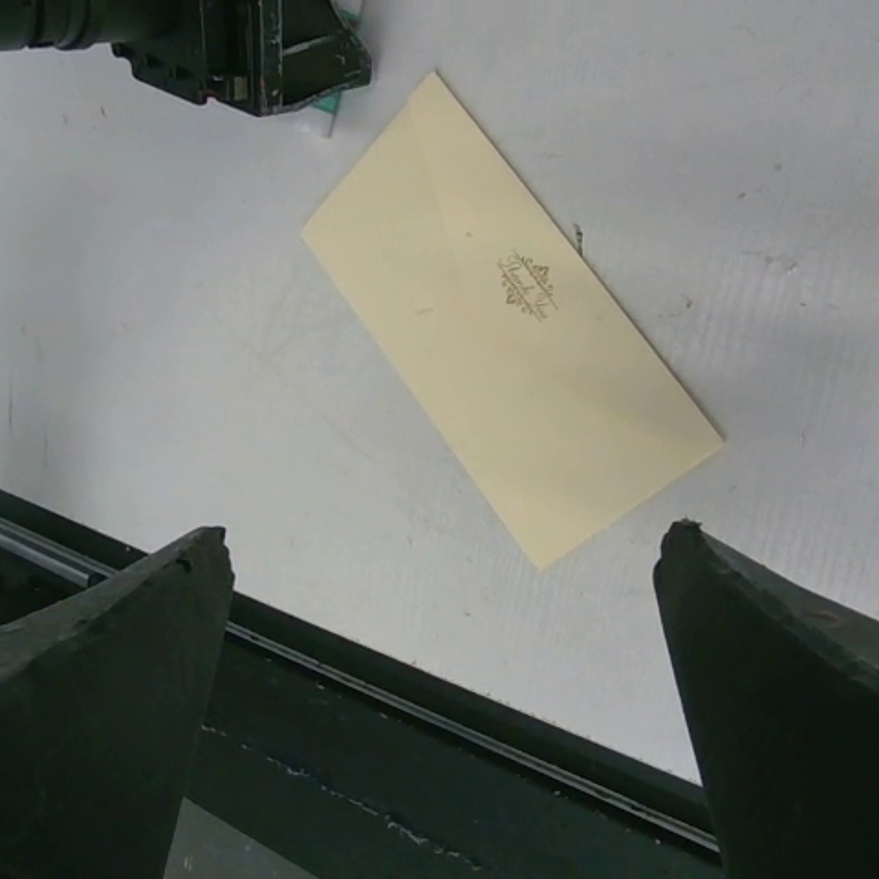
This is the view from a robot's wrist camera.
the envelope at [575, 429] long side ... 21.8 centimetres
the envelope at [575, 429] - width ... 10.9 centimetres
